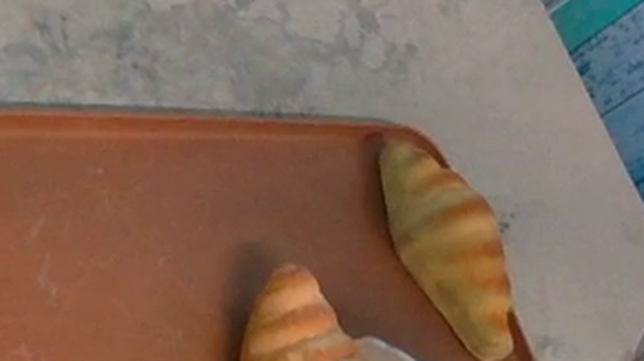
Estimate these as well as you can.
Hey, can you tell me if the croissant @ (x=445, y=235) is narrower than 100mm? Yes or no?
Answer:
Yes.
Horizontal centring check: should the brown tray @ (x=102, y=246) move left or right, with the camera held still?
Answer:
Right.
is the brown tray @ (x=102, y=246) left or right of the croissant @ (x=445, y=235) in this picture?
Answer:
Left.
